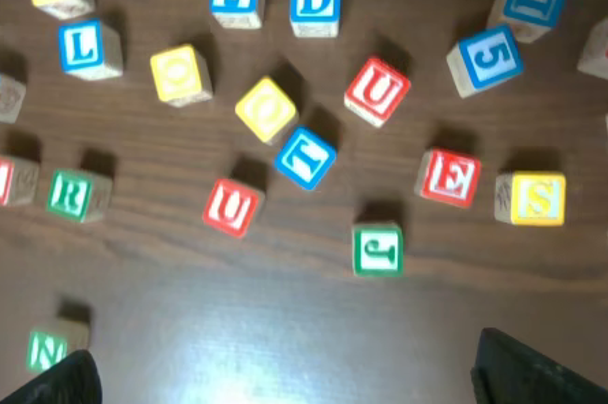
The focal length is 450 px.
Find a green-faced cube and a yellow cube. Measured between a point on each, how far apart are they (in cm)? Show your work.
Green-faced cube: at (379, 244), depth ≈ 27.9 cm
Yellow cube: at (267, 112), depth ≈ 28.2 cm
Gap in the image plane ≈ 11.0 cm
Depth gap = 28.2 − 27.9 = 0.3 cm
Total distance = √(gap in the image plane² + depth gap²) = √(11.0² + 0.3²) = 11.0 cm
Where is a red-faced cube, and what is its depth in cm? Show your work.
Pixel: (376, 93)
Edge pixels: (360, 115), (393, 68)
Span in the image = √((393 − 360)² + (115 − 68)²) = 57 px
Physical span ≈ 3.4 cm
Depth = focal length × physical span / span in the image = 450 × 3.4 / 57 = 26.8 cm
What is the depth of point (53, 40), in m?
0.33
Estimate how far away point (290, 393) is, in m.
0.33
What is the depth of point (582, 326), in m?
0.29
